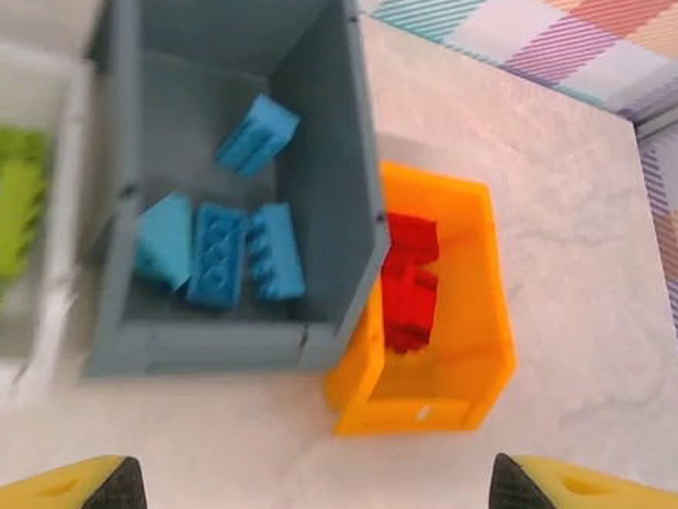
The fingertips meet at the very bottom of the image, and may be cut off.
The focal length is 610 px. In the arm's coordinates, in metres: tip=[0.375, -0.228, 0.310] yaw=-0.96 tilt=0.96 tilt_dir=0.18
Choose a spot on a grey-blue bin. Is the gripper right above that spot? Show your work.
Grey-blue bin: pixel (217, 20)
Spot straight below the gripper: (39, 501)
Offset right in the image ≈ 0.057 m
Offset up in the image ≈ 0.304 m
Image right, in the arm's axes = (cos(yaw), sin(yaw)) = (cos(-0.96), sin(-0.96)) = (0.574, -0.819)
Image up, in the arm's axes = (-sin(yaw), cos(yaw)) = (0.819, 0.574)
Move = offset right × image right + offset up × image up = 0.057 × (0.574, -0.819) + 0.304 × (0.819, 0.574) = (0.282, 0.128) m
New position = tip + move = (0.375, -0.228) + (0.282, 0.128) = (0.657, -0.100) m
Length of the move = √(0.282² + 0.128²) = 0.310 m
Lined up (within 0.02 m)? 0.310 ≥ 0.02, so no
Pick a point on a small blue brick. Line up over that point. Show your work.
Small blue brick: pixel (220, 226)
Spot straight below the gripper: (39, 501)
Offset right in the image ≈ 0.082 m
Offset up in the image ≈ 0.169 m
Image right, in the arm's axes = (cos(yaw), sin(yaw)) = (cos(-0.96), sin(-0.96)) = (0.574, -0.819)
Image up, in the arm's axes = (-sin(yaw), cos(yaw)) = (0.819, 0.574)
Move = offset right × image right + offset up × image up = 0.082 × (0.574, -0.819) + 0.169 × (0.819, 0.574) = (0.185, 0.030) m
New position = tip + move = (0.375, -0.228) + (0.185, 0.030) = (0.560, -0.198) m
Length of the move = √(0.185² + 0.030²) = 0.187 m
Lined up already (within 0.02 m)? 0.187 ≥ 0.02, so no
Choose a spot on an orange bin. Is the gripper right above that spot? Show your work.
Orange bin: pixel (440, 387)
Spot straight below the gripper: (39, 501)
Offset right in the image ≈ 0.271 m
Offset up in the image ≈ 0.082 m
Image right, in the arm's axes = (cos(yaw), sin(yaw)) = (cos(-0.96), sin(-0.96)) = (0.574, -0.819)
Image up, in the arm's axes = (-sin(yaw), cos(yaw)) = (0.819, 0.574)
Move = offset right × image right + offset up × image up = 0.271 × (0.574, -0.819) + 0.082 × (0.819, 0.574) = (0.223, -0.175) m
New position = tip + move = (0.375, -0.228) + (0.223, -0.175) = (0.598, -0.403) m
Length of the move = √(0.223² + (-0.175)²) = 0.283 m
Lined up (within 0.02 m)? 0.283 ≥ 0.02, so no
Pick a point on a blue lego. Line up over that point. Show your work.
Blue lego: pixel (265, 132)
Spot straight below the gripper: (39, 501)
Offset right in the image ≈ 0.093 m
Offset up in the image ≈ 0.224 m
Image right, in the arm's axes = (cos(yaw), sin(yaw)) = (cos(-0.96), sin(-0.96)) = (0.574, -0.819)
Image up, in the arm's axes = (-sin(yaw), cos(yaw)) = (0.819, 0.574)
Move = offset right × image right + offset up × image up = 0.093 × (0.574, -0.819) + 0.224 × (0.819, 0.574) = (0.237, 0.052) m
New position = tip + move = (0.375, -0.228) + (0.237, 0.052) = (0.612, -0.176) m
Length of the move = √(0.237² + 0.052²) = 0.243 m
Lined up already (within 0.02 m)? 0.243 ≥ 0.02, so no
